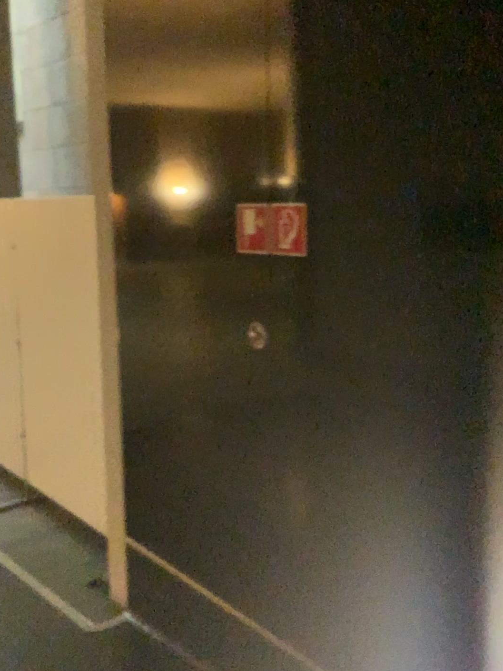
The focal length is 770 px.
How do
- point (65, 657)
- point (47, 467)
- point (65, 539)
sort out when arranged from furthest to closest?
1. point (47, 467)
2. point (65, 539)
3. point (65, 657)

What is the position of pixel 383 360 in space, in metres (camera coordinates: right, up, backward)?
(0.34, -0.07, -2.03)

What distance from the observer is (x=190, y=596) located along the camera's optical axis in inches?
121

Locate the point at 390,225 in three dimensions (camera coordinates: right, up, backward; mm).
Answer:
(350, 279, -1939)

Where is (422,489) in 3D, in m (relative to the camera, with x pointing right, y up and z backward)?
(0.43, -0.38, -1.97)

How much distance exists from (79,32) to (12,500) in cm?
302

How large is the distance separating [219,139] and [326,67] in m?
0.51

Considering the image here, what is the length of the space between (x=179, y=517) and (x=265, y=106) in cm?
165

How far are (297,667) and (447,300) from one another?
1.35m

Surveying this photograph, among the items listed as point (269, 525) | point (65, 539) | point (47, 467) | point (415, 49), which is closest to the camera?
point (415, 49)

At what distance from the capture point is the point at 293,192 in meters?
2.23

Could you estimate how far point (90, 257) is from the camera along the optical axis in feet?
13.5

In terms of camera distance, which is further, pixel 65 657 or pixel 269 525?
pixel 65 657

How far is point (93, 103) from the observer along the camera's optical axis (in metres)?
3.10

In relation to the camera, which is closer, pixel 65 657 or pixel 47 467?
pixel 65 657

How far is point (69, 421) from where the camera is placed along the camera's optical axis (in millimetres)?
4489

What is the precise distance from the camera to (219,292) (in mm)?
2566

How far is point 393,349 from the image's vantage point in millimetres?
1991

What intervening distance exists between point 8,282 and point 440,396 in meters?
3.46

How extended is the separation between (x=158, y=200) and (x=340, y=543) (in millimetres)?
1386

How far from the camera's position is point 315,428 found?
2.26 metres

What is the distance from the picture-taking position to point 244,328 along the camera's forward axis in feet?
8.09

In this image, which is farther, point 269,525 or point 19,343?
point 19,343
